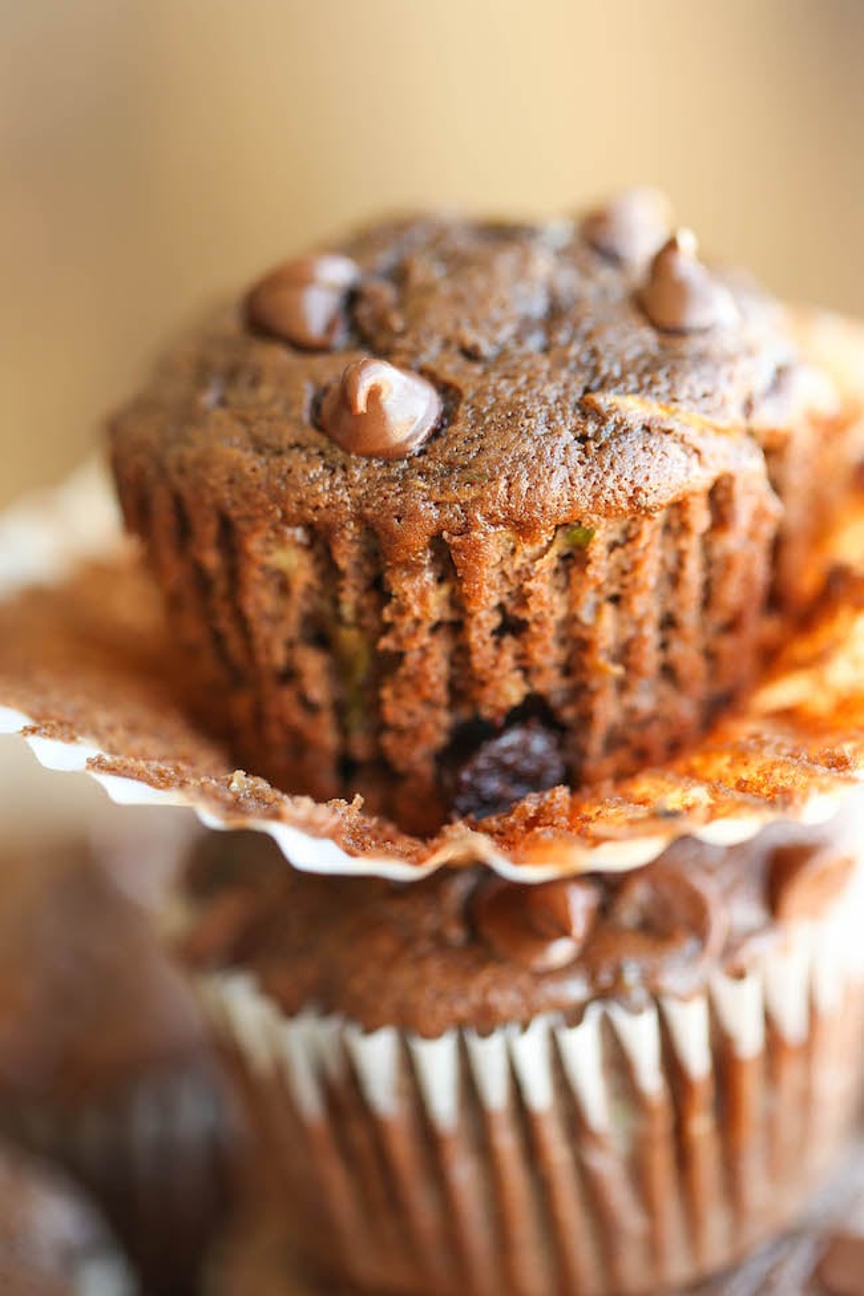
Question: What would you say the width of the melted chocolate chip near [661, 928] is? (in cm) Just the number.
Answer: 1.0

Question: How far does the chocolate chip near [536, 920] sit from the muffin top near [475, 379]? (in cm) Just the number.
Answer: 4.1

Question: Hey, how wide's the top muffin near [484, 500]? (in cm) Just the number.
Answer: 5.3

Question: Give me the longest visible dimension of the muffin base near [463, 640]. (in cm) Just the number.
Answer: 4.3

Question: What is the longest measurement of the muffin top near [475, 379]? (in cm) Just the number.
Answer: 5.0

